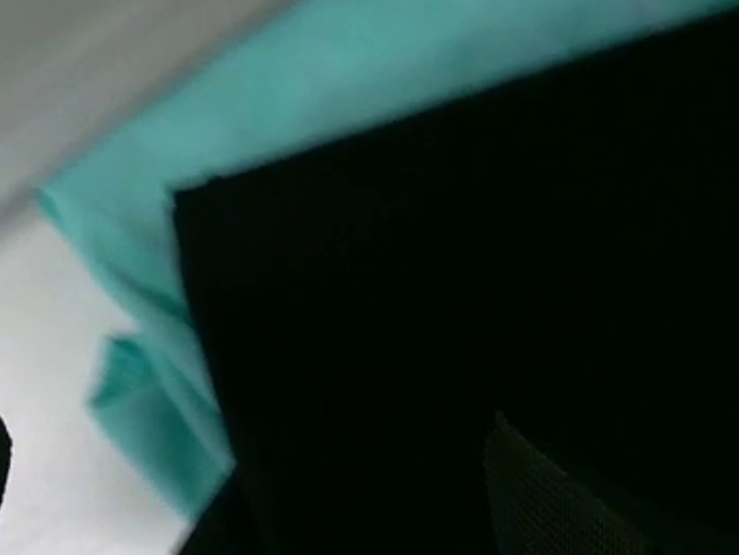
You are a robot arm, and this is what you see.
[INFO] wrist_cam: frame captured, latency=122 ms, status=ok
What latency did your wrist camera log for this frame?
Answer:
The logged latency was 122 ms.
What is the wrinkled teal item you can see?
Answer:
A piece of folded cloth
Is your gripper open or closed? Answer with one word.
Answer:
Open
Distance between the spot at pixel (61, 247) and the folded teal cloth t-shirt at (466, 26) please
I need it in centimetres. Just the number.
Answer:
12.8
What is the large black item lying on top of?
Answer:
The large black item is lying on top of the teal fabric.
